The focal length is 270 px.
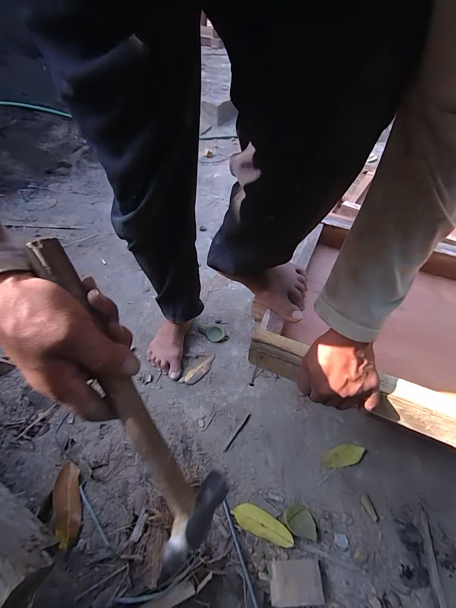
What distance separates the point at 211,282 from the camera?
1.023 meters

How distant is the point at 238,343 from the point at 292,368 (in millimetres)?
439

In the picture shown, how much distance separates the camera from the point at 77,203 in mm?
1316

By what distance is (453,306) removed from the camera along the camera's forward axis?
1.855 ft

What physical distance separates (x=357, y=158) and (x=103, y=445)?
0.702 metres

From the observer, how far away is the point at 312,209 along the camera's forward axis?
13.33 inches

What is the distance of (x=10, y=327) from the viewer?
185mm

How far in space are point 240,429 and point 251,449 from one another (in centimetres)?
5.4

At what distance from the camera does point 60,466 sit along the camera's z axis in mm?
554

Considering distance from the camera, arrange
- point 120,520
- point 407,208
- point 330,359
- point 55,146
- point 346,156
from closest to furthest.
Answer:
point 407,208, point 346,156, point 330,359, point 120,520, point 55,146

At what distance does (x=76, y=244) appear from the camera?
3.738ft

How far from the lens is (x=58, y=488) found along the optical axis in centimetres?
51.5

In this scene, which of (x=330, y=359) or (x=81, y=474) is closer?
(x=330, y=359)

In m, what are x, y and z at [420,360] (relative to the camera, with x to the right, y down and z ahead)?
(0.346, 0.101, 0.490)

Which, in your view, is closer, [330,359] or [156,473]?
[156,473]

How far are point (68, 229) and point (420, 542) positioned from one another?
5.003ft

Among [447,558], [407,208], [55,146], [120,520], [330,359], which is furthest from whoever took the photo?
[55,146]

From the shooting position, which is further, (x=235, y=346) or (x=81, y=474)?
(x=235, y=346)

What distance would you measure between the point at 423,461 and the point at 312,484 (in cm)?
29.5

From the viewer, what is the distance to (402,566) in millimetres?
552

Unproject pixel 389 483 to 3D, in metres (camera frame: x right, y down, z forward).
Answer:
(0.383, 0.426, 0.646)

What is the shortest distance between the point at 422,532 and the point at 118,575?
2.048 feet

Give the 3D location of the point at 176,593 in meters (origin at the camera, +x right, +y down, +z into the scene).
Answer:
(-0.084, 0.471, 0.443)
